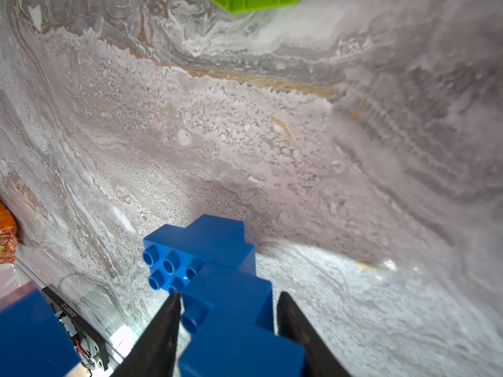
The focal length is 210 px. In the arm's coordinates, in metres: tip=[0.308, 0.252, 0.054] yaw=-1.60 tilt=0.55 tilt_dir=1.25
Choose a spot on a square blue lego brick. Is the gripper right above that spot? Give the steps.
Square blue lego brick: at (232, 348)
Going straight down, the gripper lands at: (262, 252)
Gap right in the image ~ 0.016 m, ignoring height (the point only appears left of the landing spot because of the viewpoint)
Gap up in the image ~ 0.013 m, ignoring height (the point only appears below the landing spot because of the viewpoint)
Image right, in the arm's axes = (cos(yaw), sin(yaw)) = (cos(-1.60), sin(-1.60)) = (-0.029, -1.000)
Image up, in the arm's axes = (-sin(yaw), cos(yaw)) = (1.000, -0.029)
Move = gap right * image right + gap up * image up = 0.016 * (-0.029, -1.000) + 0.013 * (1.000, -0.029) = (0.013, -0.016) m
Target = tip + move = (0.308, 0.252) + (0.013, -0.016) = (0.321, 0.236) m
Length of the move = sqrt(0.013**2 + (-0.016)**2) = 0.021 m
Lined up (within 0.02 m)? 0.021 >= 0.02, so no
